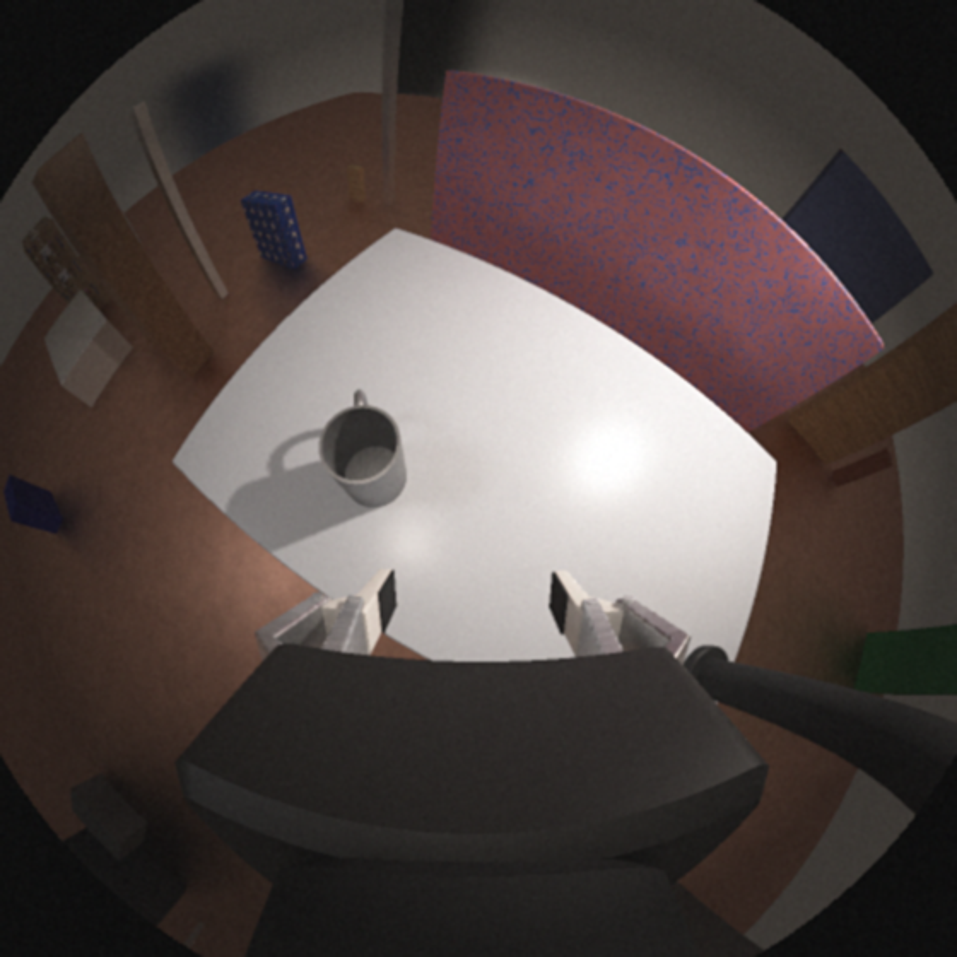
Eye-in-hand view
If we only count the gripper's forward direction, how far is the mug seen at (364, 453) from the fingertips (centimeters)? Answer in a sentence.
For the fingertips to be even with the mug seen at (364, 453), the arm must advance 22.0 cm.
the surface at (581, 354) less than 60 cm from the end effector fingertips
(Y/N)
Y
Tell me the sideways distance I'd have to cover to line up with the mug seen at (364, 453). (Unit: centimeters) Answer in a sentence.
The horizontal offset in the image from the tool tip to the mug seen at (364, 453) is 12.1 cm to the left.
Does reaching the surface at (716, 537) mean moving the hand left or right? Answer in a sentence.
In this image, the surface at (716, 537) sits on the gripper's right.
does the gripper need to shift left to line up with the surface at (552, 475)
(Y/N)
N
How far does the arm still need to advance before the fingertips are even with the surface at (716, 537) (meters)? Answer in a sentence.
The gripper's remaining advance to be level with the surface at (716, 537) is 0.244 m.
